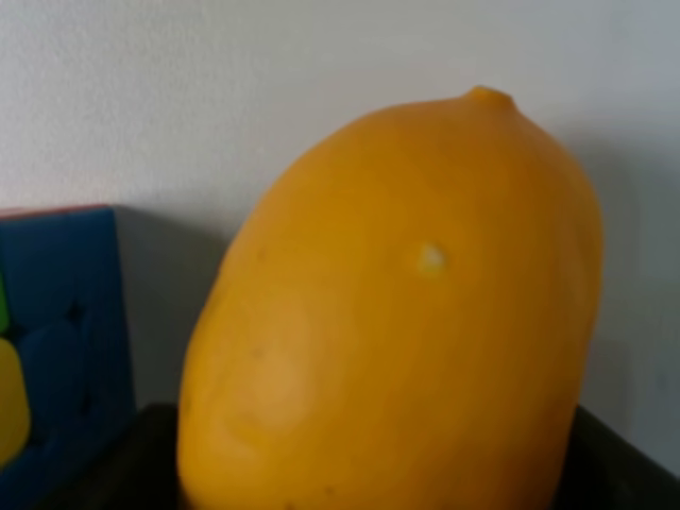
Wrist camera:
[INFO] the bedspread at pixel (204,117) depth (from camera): no bedspread in this image
